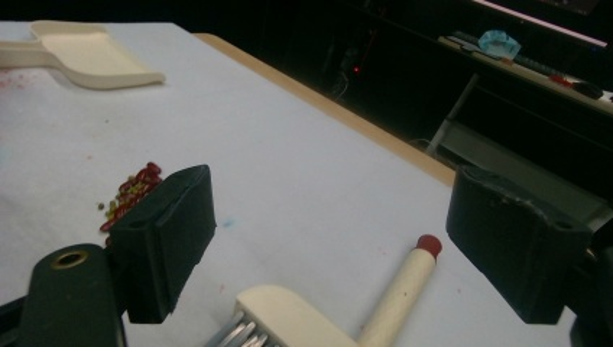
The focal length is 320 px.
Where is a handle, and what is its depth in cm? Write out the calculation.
Location: (382, 328)
Edges: (388, 286), (414, 301)
Span in the image = sqrt((414 - 388)**2 + (301 - 286)**2) = 30 px
Actual span ~ 2.2 cm
Depth = focal length * actual span / span in the image = 320 * 2.2 / 30 = 23.5 cm
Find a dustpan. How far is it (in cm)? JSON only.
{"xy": [73, 46], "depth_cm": 42.6}
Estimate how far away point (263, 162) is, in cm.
34.1
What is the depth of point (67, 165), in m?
0.261
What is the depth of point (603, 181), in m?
1.320
